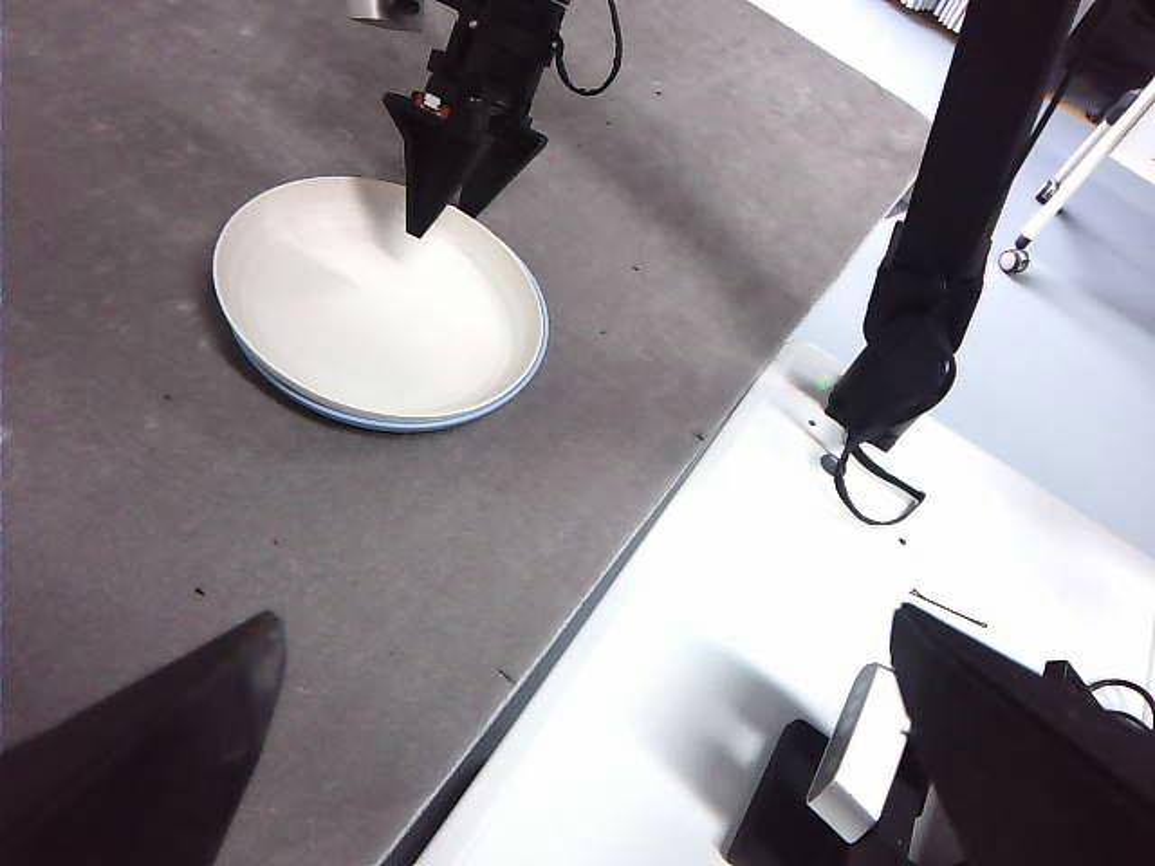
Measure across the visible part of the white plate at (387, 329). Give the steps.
True size: about 20.7 cm
Opposite edges: (219, 239), (532, 373)
Size in pixels = sqrt((532 - 219)^2 + (373 - 239)^2) = 340 px
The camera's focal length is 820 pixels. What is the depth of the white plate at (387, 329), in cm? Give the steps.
Depth = focal length * true size / size in pixels = 820 * 20.7 / 340 = 49.9 cm
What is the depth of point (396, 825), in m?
0.378
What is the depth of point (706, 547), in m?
0.517
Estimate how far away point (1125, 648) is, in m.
0.567
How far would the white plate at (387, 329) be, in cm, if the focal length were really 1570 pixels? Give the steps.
Depth = focal length * true size / size in pixels = 1570 * 20.7 / 340 = 95.6 cm
